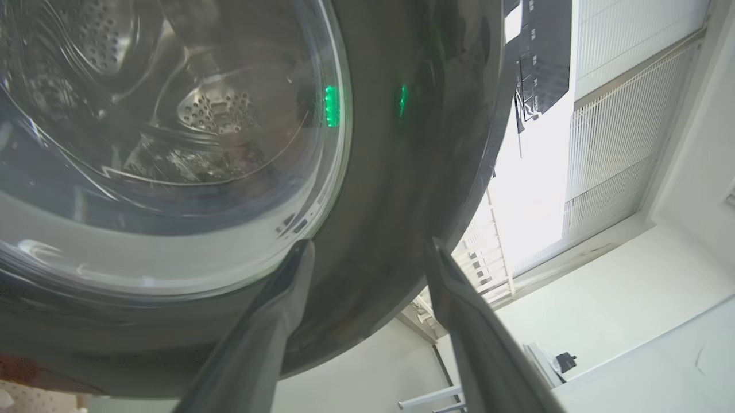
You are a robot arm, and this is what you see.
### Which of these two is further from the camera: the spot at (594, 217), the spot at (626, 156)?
spot at (594, 217)

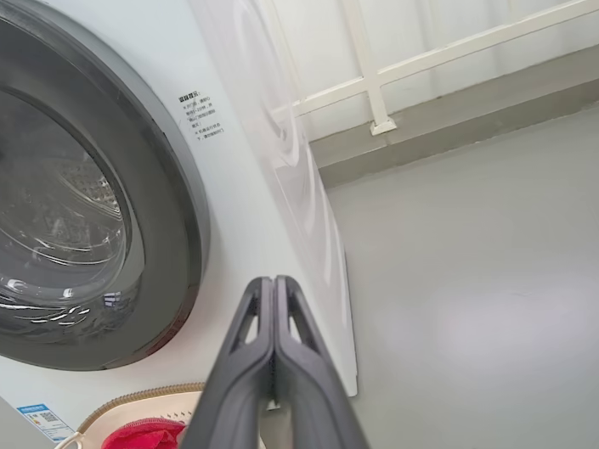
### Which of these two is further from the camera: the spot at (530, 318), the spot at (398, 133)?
spot at (398, 133)

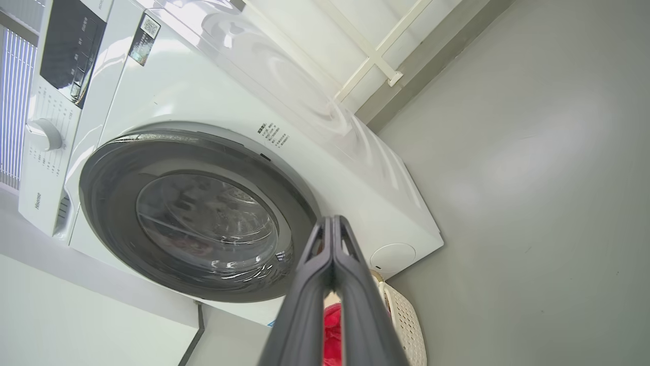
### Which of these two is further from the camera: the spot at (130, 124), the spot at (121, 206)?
spot at (121, 206)

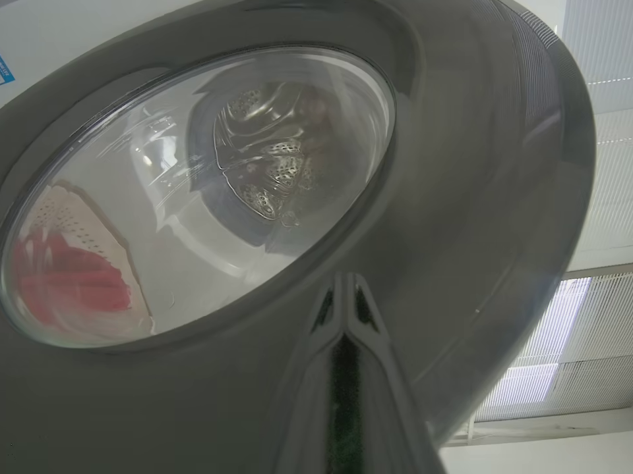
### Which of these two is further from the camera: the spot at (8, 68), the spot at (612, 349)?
spot at (612, 349)

